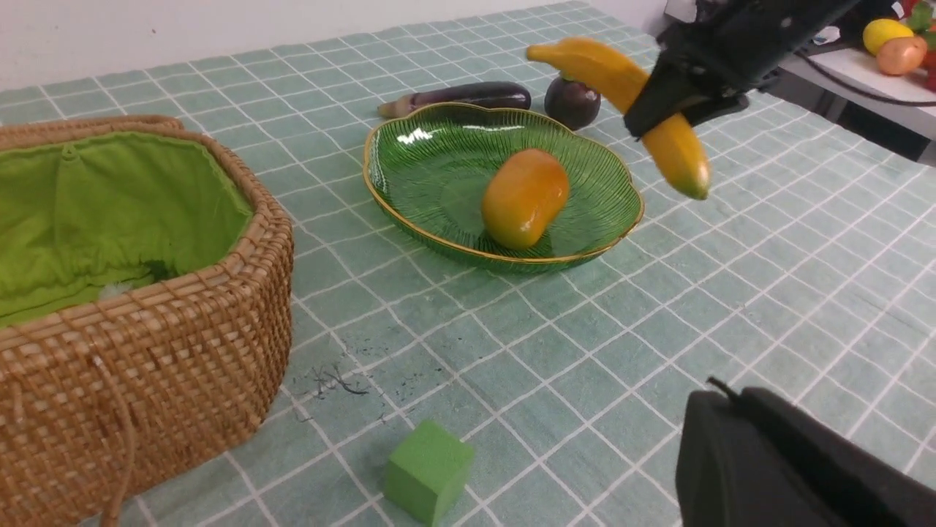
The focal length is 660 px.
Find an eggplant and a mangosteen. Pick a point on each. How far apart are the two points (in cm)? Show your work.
Eggplant: at (469, 94), depth ≈ 71.1 cm
Mangosteen: at (572, 103), depth ≈ 73.4 cm
Offset in the image plane ≈ 11.5 cm
Depth offset = 73.4 − 71.1 = 2.3 cm
Distance = √(offset in the image plane² + depth offset²) = √(11.5² + 2.3²) = 11.7 cm
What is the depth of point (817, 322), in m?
0.56
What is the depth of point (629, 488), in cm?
41.7
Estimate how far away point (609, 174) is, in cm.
62.3
